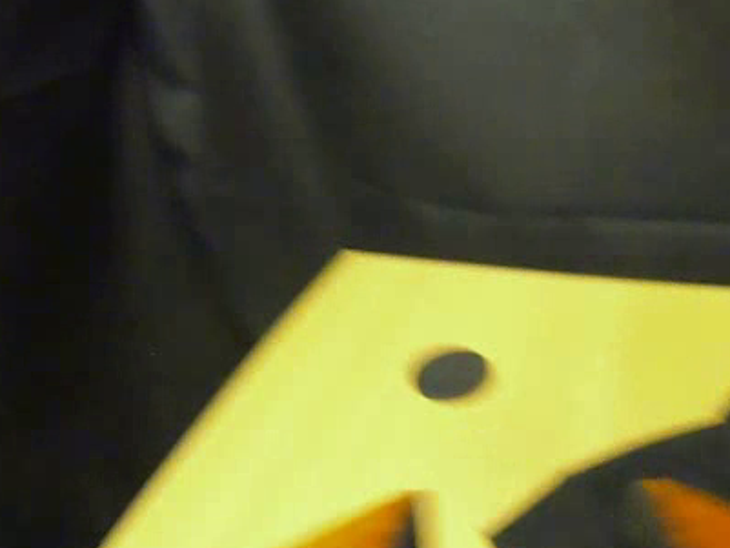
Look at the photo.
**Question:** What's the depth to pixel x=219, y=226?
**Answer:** 72.3 centimetres

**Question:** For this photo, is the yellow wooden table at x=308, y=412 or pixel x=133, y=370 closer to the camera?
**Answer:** the yellow wooden table at x=308, y=412

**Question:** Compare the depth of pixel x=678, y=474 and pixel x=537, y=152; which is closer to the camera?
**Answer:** pixel x=678, y=474

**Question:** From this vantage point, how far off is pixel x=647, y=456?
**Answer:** 26.5 centimetres

